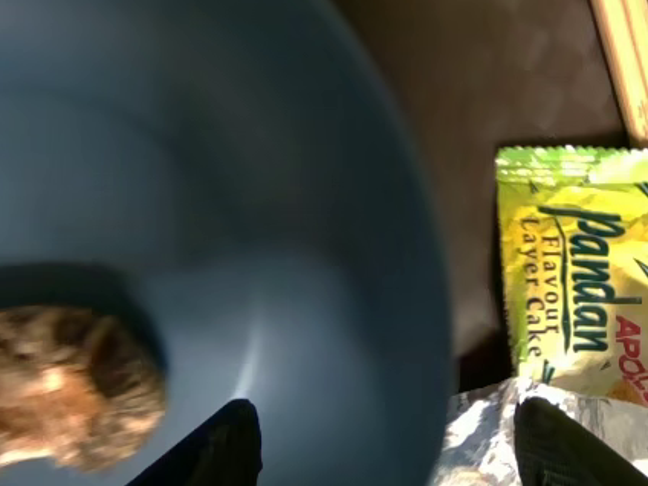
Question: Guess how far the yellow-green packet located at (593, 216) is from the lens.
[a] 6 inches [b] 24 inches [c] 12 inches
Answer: a

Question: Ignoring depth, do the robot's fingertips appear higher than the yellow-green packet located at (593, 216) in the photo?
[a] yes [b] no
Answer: b

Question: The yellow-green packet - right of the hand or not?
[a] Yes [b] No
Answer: a

